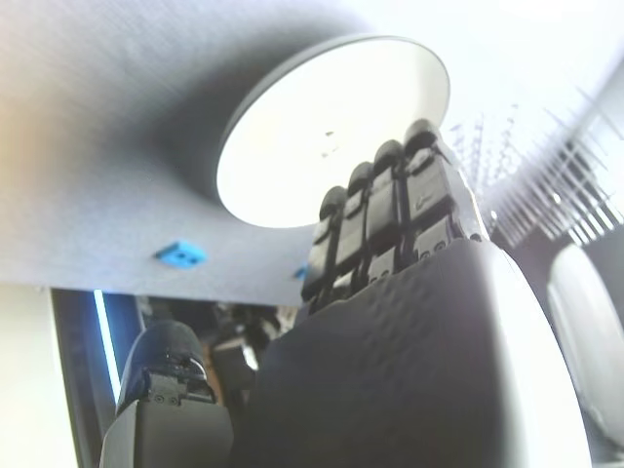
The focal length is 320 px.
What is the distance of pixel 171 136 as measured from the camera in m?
0.198

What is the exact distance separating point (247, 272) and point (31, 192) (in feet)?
0.878

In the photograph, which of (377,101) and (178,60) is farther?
(377,101)

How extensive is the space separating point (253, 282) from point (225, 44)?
0.358 metres

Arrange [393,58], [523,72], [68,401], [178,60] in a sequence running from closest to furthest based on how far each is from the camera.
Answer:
1. [178,60]
2. [393,58]
3. [523,72]
4. [68,401]

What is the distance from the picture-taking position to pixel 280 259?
1.475 feet

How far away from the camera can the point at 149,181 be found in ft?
0.724

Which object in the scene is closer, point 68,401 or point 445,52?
point 445,52

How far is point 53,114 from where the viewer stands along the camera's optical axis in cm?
15.3

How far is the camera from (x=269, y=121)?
220mm

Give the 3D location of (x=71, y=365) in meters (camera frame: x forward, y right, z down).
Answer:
(0.446, -0.371, 0.164)

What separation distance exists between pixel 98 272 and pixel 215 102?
200mm

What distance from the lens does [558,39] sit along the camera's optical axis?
28.3 centimetres

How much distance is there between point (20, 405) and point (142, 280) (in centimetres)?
25.7

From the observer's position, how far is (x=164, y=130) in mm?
191

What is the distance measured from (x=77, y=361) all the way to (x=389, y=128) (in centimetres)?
52.5

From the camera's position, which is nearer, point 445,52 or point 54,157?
point 54,157

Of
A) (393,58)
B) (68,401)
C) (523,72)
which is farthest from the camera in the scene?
(68,401)

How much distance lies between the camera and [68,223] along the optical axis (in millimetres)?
220

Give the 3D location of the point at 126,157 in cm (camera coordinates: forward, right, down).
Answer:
(19.5, -12.7, -5.6)

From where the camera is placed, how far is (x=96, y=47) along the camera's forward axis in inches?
5.45

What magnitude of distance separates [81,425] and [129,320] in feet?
0.596

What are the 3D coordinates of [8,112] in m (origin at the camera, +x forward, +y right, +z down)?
(0.143, -0.150, -0.063)
